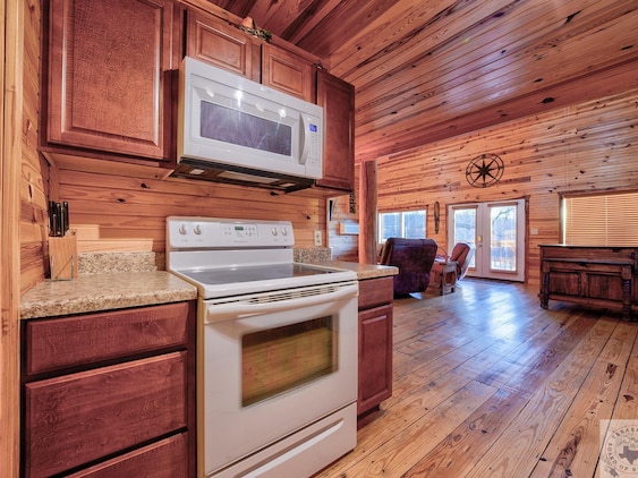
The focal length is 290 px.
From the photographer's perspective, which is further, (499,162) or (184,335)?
(499,162)

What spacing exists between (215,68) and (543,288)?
4966 mm

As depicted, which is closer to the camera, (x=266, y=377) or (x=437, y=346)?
(x=266, y=377)

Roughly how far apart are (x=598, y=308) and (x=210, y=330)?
5.49m

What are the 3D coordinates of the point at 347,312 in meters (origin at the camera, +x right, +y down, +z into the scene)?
(0.13, 0.35, 1.37)

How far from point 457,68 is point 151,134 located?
7.87 feet

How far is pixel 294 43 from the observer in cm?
213

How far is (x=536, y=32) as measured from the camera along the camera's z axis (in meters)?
2.02

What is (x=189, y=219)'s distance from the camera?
152cm

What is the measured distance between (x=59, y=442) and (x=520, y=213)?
25.0 feet

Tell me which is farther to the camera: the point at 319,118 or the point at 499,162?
the point at 499,162

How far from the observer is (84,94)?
3.57 ft

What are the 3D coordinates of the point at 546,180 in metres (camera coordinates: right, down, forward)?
(4.53, -1.17, 6.07)

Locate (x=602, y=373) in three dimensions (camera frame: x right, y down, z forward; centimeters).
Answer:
(213, 101, 231)

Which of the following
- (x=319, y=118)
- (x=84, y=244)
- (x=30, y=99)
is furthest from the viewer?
(x=319, y=118)

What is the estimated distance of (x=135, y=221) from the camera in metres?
1.46

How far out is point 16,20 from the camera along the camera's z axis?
0.68 metres

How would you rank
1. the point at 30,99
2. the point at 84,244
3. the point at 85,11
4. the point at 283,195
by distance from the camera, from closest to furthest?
the point at 30,99 → the point at 85,11 → the point at 84,244 → the point at 283,195

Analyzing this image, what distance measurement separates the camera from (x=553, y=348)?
2.81 metres

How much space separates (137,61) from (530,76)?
9.53 ft

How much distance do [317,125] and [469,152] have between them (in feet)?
21.8

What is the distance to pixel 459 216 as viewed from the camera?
730cm

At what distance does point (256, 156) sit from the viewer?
1.42 m
